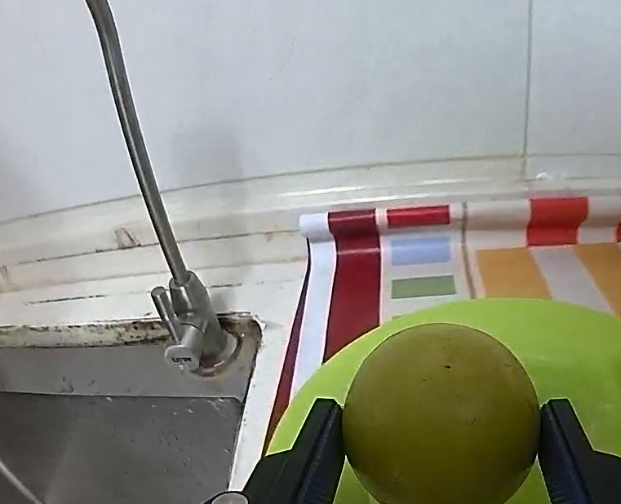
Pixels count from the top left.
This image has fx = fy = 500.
the surface at (534,196) observed depth (m) = 0.307
the surface at (104,484) observed depth (m) = 0.377
the surface at (334,149) observed depth (m) = 0.333
the surface at (176,444) observed depth (m) = 0.318
